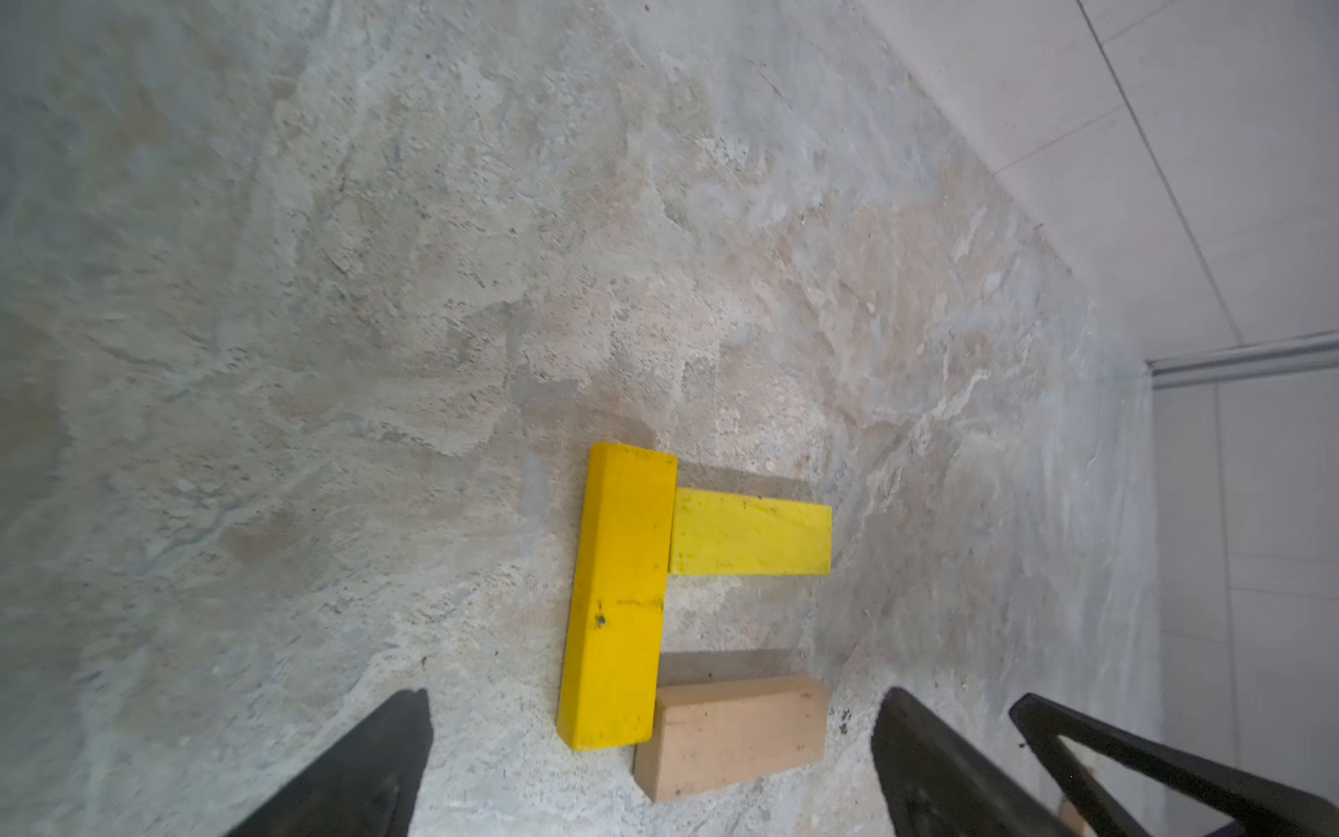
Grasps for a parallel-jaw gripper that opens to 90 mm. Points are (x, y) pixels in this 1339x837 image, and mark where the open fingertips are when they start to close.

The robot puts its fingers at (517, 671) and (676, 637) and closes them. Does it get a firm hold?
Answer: Yes

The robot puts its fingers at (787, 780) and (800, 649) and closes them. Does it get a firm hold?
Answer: No

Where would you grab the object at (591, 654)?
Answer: [[534, 618], [672, 614]]

